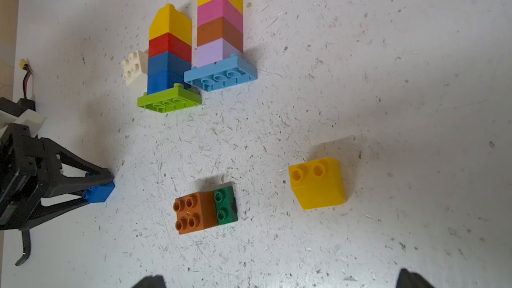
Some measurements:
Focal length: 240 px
Question: If the yellow brick near (315, 175) were pushed sideways until it fit snugly against the orange brick near (193, 207), which way would it travel in the photo, left or right?
Answer: Left.

Question: If this camera image were flipped horizontally twice, which side of the yellow brick near (315, 175) would the orange brick near (193, 207) be on: right or left?
Answer: Left.

